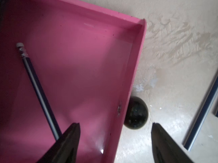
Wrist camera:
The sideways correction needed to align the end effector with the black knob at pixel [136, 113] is 18 millimeters right.
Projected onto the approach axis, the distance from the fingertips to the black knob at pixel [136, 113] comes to 19 millimeters.
